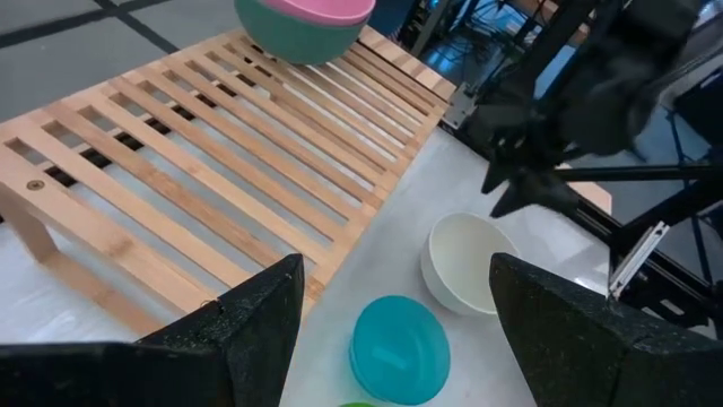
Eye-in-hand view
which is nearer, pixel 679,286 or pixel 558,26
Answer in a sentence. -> The closer one is pixel 558,26.
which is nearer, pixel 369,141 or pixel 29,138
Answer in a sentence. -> The closer one is pixel 29,138.
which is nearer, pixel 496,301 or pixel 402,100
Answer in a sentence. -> The closer one is pixel 496,301.
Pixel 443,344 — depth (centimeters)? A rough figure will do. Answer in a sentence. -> Its depth is about 43 cm.
